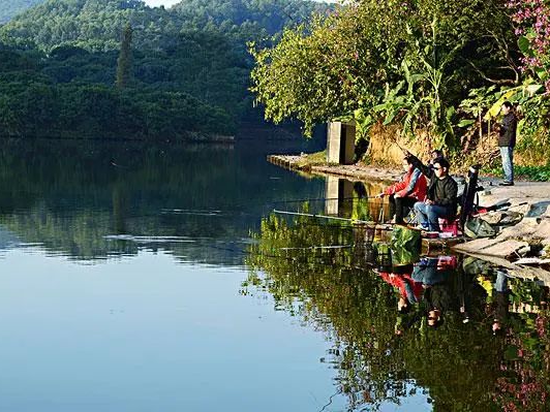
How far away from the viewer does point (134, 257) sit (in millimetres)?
15688

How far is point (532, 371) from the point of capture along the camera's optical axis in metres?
8.91

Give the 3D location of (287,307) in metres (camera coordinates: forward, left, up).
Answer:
(11.76, -0.14, -1.08)

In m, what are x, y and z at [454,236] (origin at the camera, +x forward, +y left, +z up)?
(17.00, -2.77, -0.48)

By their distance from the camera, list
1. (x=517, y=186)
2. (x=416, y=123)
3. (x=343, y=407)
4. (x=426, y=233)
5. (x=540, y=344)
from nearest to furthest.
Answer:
1. (x=343, y=407)
2. (x=540, y=344)
3. (x=426, y=233)
4. (x=517, y=186)
5. (x=416, y=123)

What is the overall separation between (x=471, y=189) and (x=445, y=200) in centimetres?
54

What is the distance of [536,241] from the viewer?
15.9 meters

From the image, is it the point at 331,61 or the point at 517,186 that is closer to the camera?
the point at 517,186

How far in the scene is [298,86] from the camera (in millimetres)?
40743

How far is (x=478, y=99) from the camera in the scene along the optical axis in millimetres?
31624

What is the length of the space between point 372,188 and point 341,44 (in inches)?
388

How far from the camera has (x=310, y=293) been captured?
12567 mm

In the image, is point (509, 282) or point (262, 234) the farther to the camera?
point (262, 234)

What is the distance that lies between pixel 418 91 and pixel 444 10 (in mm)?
3790

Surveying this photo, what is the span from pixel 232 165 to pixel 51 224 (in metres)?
28.2

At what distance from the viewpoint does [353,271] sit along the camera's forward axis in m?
14.3

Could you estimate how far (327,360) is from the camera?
9.33m

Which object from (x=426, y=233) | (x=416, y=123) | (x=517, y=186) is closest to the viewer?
(x=426, y=233)

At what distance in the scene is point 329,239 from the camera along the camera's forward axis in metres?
17.9

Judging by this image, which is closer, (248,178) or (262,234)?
(262,234)

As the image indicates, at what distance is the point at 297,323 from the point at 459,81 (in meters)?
24.4

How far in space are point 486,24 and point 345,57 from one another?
761 centimetres

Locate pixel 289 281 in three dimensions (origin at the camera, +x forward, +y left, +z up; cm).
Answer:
(1348, -18, -92)
